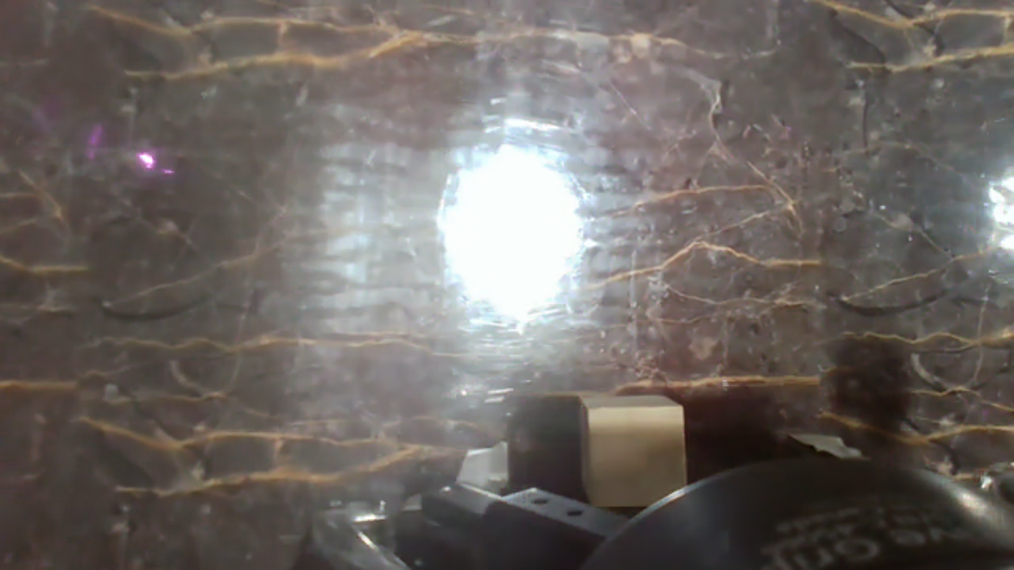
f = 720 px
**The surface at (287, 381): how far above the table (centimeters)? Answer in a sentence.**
Its height is 0.0 centimetres.

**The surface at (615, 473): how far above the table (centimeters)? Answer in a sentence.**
Its height is 2.9 centimetres.

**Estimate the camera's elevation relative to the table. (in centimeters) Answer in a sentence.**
It's 25.2 centimetres up.

